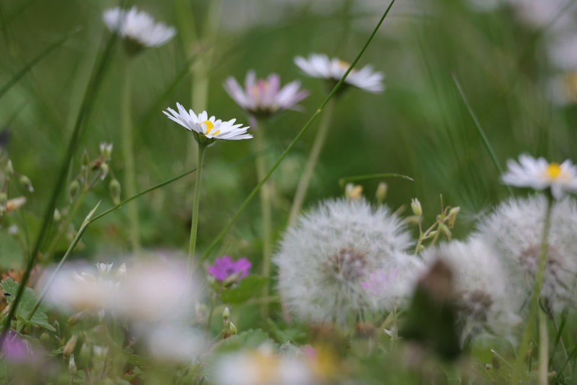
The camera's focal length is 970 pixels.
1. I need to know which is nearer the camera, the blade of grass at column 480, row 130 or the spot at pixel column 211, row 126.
the spot at pixel column 211, row 126
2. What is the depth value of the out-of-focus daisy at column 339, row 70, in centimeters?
approx. 28.4 cm
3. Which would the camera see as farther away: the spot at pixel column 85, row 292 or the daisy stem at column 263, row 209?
the daisy stem at column 263, row 209
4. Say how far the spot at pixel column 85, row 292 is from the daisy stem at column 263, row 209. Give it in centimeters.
approx. 8.4 cm
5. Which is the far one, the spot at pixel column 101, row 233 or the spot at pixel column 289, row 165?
the spot at pixel column 289, row 165
